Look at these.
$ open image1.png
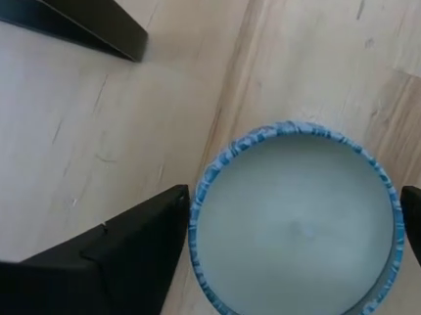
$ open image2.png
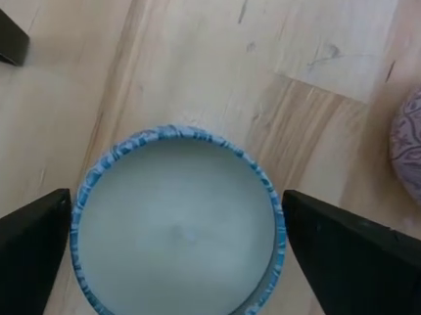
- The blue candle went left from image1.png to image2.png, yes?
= yes
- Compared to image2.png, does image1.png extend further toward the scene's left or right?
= left
